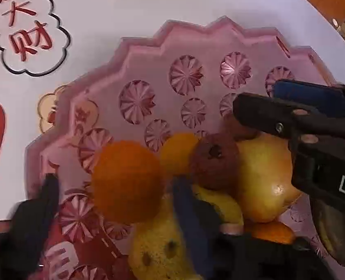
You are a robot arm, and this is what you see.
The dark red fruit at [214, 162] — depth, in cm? 13.8 cm.
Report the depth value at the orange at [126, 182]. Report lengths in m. 0.128 m.
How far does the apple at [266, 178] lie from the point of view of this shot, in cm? 14.3 cm.
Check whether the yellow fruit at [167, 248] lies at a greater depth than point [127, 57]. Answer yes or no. No.
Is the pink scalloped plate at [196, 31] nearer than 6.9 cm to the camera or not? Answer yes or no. No.
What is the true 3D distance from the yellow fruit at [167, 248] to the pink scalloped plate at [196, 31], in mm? 140 mm.
